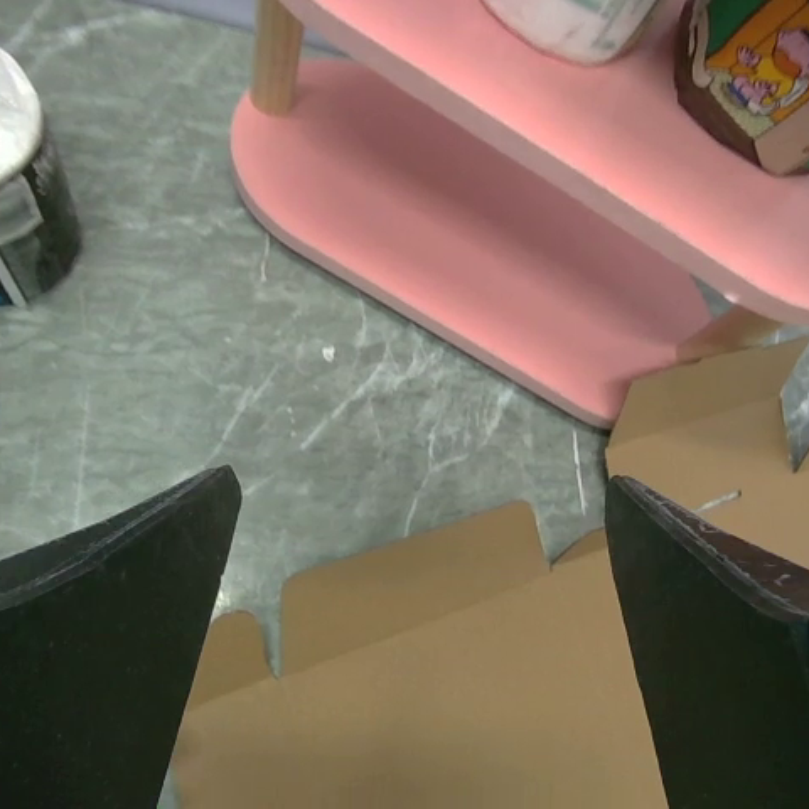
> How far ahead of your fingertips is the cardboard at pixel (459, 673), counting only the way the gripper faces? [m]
The cardboard at pixel (459, 673) is 0.046 m ahead.
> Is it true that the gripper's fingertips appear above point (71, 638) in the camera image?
Yes.
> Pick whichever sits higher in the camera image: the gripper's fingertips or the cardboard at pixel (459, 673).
In the camera image, the gripper's fingertips appear higher than the cardboard at pixel (459, 673).
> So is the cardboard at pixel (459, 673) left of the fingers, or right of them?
Right, as far as I can tell.
